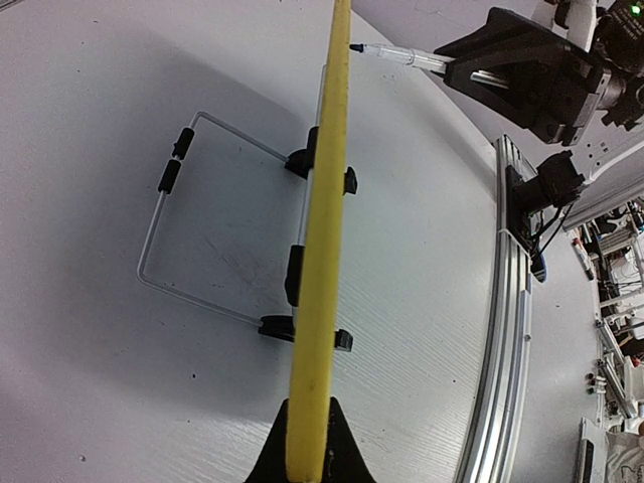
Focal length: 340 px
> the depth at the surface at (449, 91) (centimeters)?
66.3 cm
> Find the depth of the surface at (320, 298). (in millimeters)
53 mm
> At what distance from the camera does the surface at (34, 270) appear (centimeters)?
17.7 cm
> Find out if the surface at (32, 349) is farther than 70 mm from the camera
Yes
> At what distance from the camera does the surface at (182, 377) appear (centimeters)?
20.7 cm
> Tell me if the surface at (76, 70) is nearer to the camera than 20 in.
Yes
